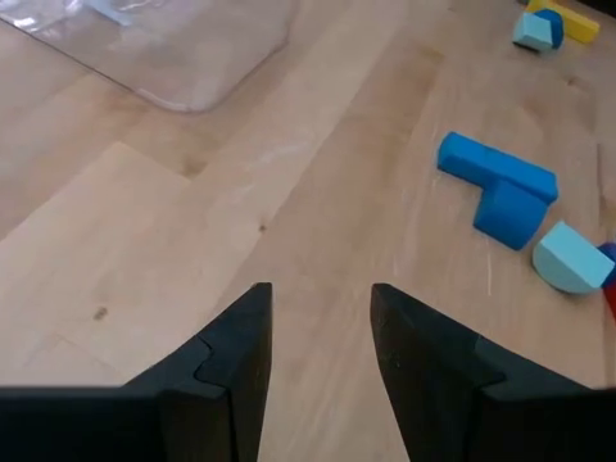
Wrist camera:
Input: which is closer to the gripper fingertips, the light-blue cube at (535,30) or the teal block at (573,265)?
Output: The teal block
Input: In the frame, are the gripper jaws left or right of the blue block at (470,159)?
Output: Left
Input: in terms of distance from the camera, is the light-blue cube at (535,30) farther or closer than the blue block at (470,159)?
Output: Farther
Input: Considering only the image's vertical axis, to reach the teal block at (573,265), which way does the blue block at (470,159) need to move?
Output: Down
